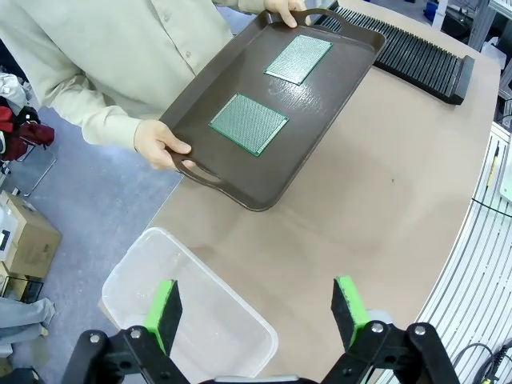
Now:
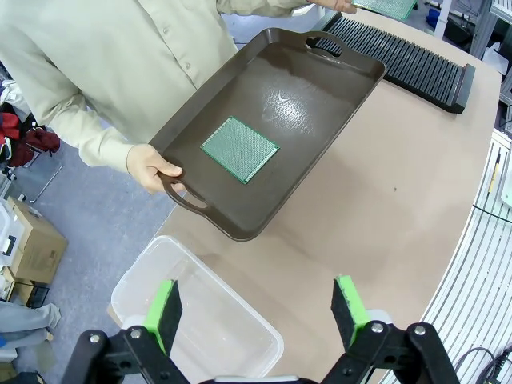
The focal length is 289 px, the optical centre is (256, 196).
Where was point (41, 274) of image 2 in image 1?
[35, 268]
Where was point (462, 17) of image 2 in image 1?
[459, 11]
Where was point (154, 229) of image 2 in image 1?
[147, 221]
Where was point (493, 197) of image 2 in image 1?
[491, 190]
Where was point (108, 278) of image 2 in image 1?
[102, 272]
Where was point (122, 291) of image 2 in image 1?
[113, 285]
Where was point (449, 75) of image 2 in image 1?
[447, 66]
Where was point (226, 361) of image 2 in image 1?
[220, 356]
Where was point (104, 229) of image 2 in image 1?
[98, 222]
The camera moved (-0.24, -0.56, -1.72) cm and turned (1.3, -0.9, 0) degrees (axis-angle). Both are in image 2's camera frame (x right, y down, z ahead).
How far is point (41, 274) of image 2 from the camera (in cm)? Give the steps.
Match in image 1: (35, 268)
Lens distortion: too large to triangulate
Estimated depth ≈ 151.9 cm
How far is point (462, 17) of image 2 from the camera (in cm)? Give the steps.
Match in image 1: (459, 11)
Lens distortion: too large to triangulate
Estimated depth ≈ 175.6 cm
